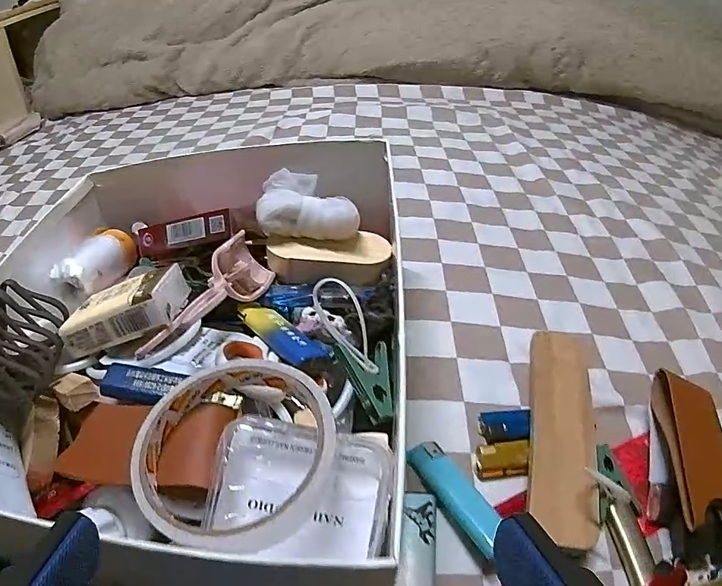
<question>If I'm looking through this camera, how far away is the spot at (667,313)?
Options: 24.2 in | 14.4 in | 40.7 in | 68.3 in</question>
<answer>14.4 in</answer>
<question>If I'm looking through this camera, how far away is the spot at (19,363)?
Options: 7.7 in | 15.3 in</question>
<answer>7.7 in</answer>
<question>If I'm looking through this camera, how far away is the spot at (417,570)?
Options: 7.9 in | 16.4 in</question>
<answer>7.9 in</answer>
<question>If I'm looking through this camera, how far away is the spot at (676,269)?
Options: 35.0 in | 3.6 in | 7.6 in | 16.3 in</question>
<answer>16.3 in</answer>
